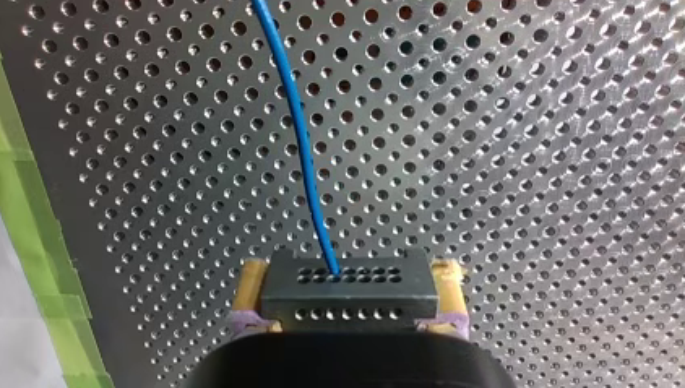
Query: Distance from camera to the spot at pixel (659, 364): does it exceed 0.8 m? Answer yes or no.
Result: No.
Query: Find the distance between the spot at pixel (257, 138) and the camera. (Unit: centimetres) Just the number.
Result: 33.3
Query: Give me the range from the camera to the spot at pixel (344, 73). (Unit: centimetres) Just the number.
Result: 31.0
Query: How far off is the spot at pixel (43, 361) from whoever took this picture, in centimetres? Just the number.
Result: 43.4
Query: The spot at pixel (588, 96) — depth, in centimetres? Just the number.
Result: 31.1
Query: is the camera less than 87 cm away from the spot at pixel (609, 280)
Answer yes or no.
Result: Yes.
